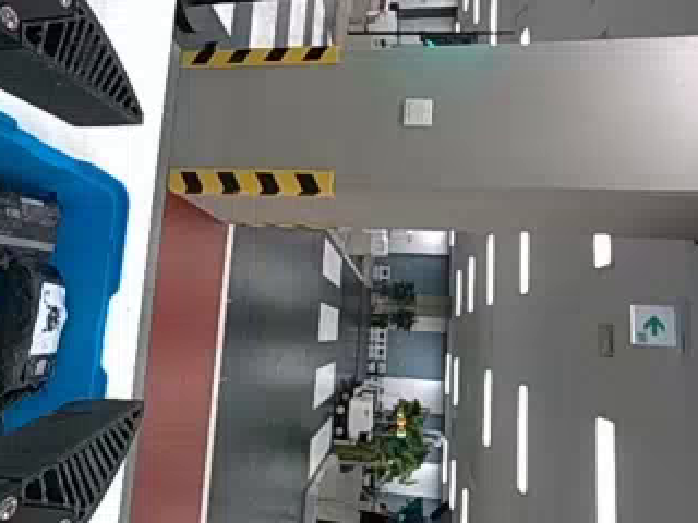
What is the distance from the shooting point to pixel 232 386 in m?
3.473

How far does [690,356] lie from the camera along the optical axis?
107.49 inches

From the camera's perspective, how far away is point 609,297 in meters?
3.838

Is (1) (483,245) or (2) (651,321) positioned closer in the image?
(2) (651,321)

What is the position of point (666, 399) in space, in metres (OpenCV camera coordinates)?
(1.883, 0.826, 2.935)

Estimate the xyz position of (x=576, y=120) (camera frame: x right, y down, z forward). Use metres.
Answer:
(0.958, -0.595, 2.055)

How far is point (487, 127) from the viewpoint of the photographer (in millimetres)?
2091

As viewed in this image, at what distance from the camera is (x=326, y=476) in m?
7.349

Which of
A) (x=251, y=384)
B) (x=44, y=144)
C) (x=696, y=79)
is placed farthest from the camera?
(x=251, y=384)

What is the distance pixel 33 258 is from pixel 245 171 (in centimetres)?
180.3

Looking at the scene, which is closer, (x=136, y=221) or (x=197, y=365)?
(x=136, y=221)

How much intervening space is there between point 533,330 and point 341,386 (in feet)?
14.939

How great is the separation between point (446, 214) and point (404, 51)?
830mm

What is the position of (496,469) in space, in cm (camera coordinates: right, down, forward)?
(227.2, 323.7, 750.0)

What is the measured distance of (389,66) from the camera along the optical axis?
2193 millimetres

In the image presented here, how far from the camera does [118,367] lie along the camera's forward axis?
2.103ft

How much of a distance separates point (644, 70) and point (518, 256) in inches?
204.04

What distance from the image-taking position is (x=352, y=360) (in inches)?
432.41

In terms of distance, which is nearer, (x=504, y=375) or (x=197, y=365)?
(x=197, y=365)

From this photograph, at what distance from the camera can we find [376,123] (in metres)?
2.147

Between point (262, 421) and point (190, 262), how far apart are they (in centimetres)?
214.5

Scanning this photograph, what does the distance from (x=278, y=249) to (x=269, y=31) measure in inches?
74.76

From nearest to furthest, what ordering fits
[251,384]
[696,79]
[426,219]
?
[696,79] → [426,219] → [251,384]
